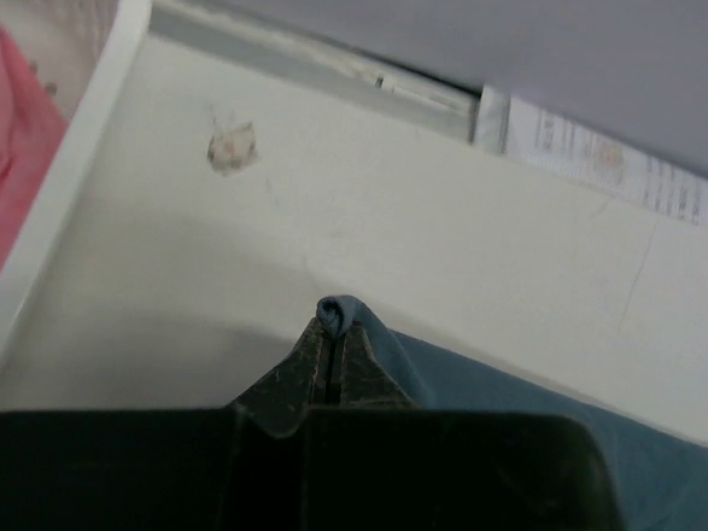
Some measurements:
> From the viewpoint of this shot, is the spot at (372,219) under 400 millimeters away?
yes
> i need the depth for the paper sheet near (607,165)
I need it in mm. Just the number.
365
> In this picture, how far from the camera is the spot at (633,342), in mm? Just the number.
315
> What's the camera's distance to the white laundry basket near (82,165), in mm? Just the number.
183
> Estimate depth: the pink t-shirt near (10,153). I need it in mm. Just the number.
202
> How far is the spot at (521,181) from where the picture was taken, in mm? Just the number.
315
